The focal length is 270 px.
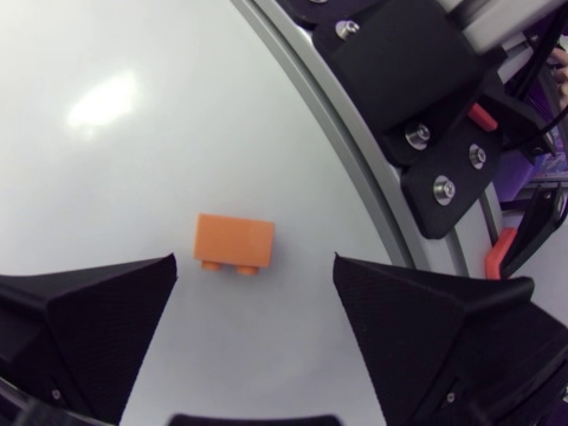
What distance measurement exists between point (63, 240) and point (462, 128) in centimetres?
23.7

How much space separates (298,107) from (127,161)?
103 millimetres

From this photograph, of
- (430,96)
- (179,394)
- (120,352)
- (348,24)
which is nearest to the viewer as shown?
(120,352)

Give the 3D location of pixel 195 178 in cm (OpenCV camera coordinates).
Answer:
(-4.6, -1.8, 13.4)

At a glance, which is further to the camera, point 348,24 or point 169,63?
point 169,63

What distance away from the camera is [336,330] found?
15.0cm

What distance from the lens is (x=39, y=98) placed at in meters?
0.109

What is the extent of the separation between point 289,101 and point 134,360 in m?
0.149

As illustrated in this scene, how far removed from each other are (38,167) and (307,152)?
16.6 cm

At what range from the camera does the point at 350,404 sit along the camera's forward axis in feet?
0.496

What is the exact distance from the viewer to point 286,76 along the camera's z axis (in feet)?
0.489

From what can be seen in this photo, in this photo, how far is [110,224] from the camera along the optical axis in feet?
0.401

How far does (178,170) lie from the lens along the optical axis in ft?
0.434

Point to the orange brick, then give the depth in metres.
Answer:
[236, 240], 0.107 metres

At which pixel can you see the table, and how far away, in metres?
(123, 141), 0.125 metres

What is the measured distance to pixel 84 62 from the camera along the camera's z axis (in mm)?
118

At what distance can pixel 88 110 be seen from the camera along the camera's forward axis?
0.120 metres

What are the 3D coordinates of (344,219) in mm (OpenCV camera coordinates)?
(35, 4, 153)

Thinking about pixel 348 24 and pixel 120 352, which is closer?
pixel 120 352
